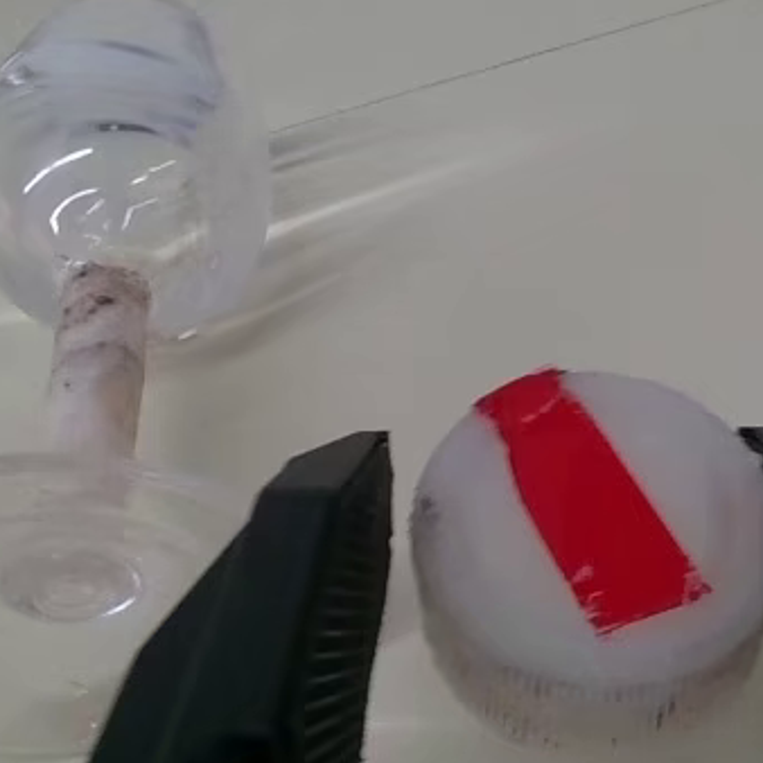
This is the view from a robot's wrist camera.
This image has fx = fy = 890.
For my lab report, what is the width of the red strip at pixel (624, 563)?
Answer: Roughly 1.1 centimetres.
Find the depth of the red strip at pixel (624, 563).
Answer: Somewhere near 8.1 centimetres.
